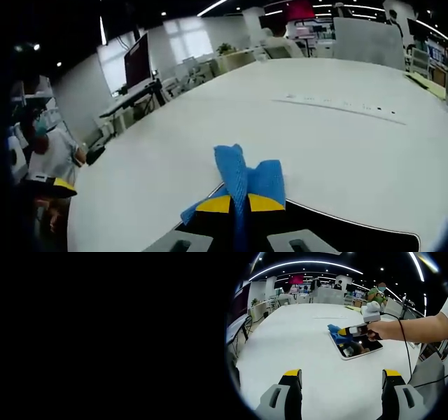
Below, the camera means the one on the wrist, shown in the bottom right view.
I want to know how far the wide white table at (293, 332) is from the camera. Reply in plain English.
It's 301 mm away.

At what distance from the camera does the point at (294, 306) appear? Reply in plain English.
I'd say 708 mm.

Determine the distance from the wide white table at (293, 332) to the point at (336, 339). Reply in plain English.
Estimated: 208 mm.

